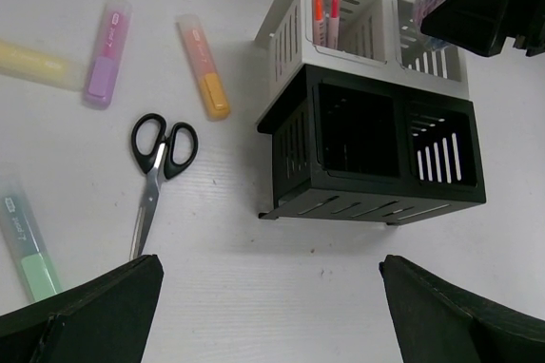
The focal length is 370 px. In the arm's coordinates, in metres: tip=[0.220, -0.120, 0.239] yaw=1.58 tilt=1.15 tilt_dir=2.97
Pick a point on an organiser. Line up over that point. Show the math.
Organiser: pixel (381, 47)
Going straight down, the gripper lands at: (190, 290)
Offset right in the image: about 0.144 m
Offset up in the image: about 0.215 m
Image right, in the arm's axes = (cos(yaw), sin(yaw)) = (cos(1.58), sin(1.58)) = (-0.009, 1.000)
Image up, in the arm's axes = (-sin(yaw), cos(yaw)) = (-1.000, -0.009)
Move = offset right * image right + offset up * image up = 0.144 * (-0.009, 1.000) + 0.215 * (-1.000, -0.009) = (-0.216, 0.142) m
Goal = tip + move = (0.220, -0.120) + (-0.216, 0.142) = (0.004, 0.022) m
Length of the move = sqrt((-0.216)^2 + 0.142^2) = 0.258 m
Lined up to begin with (within 0.02 m)? 0.258 >= 0.02, so no
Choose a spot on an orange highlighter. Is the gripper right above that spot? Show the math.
Orange highlighter: pixel (191, 30)
Going straight down, the gripper lands at: (190, 290)
Offset right in the image: about -0.015 m
Offset up in the image: about 0.272 m
Image right, in the arm's axes = (cos(yaw), sin(yaw)) = (cos(1.58), sin(1.58)) = (-0.009, 1.000)
Image up, in the arm's axes = (-sin(yaw), cos(yaw)) = (-1.000, -0.009)
Move = offset right * image right + offset up * image up = -0.015 * (-0.009, 1.000) + 0.272 * (-1.000, -0.009) = (-0.272, -0.017) m
Goal = tip + move = (0.220, -0.120) + (-0.272, -0.017) = (-0.052, -0.137) m
Length of the move = sqrt((-0.272)^2 + (-0.017)^2) = 0.273 m
Lined up (within 0.02 m)? 0.273 >= 0.02, so no
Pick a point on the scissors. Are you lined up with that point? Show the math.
Scissors: pixel (160, 166)
Going straight down, the gripper lands at: (190, 290)
Offset right in the image: about -0.037 m
Offset up in the image: about 0.118 m
Image right, in the arm's axes = (cos(yaw), sin(yaw)) = (cos(1.58), sin(1.58)) = (-0.009, 1.000)
Image up, in the arm's axes = (-sin(yaw), cos(yaw)) = (-1.000, -0.009)
Move = offset right * image right + offset up * image up = -0.037 * (-0.009, 1.000) + 0.118 * (-1.000, -0.009) = (-0.118, -0.038) m
Goal = tip + move = (0.220, -0.120) + (-0.118, -0.038) = (0.102, -0.158) m
Length of the move = sqrt((-0.118)^2 + (-0.038)^2) = 0.124 m
Lined up (within 0.02 m)? 0.124 >= 0.02, so no
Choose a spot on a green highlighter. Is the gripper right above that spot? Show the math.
Green highlighter: pixel (9, 200)
Going straight down, the gripper lands at: (190, 290)
Offset right in the image: about -0.153 m
Offset up in the image: about 0.070 m
Image right, in the arm's axes = (cos(yaw), sin(yaw)) = (cos(1.58), sin(1.58)) = (-0.009, 1.000)
Image up, in the arm's axes = (-sin(yaw), cos(yaw)) = (-1.000, -0.009)
Move = offset right * image right + offset up * image up = -0.153 * (-0.009, 1.000) + 0.070 * (-1.000, -0.009) = (-0.069, -0.154) m
Goal = tip + move = (0.220, -0.120) + (-0.069, -0.154) = (0.151, -0.274) m
Length of the move = sqrt((-0.069)^2 + (-0.154)^2) = 0.169 m
Lined up (within 0.02 m)? 0.169 >= 0.02, so no
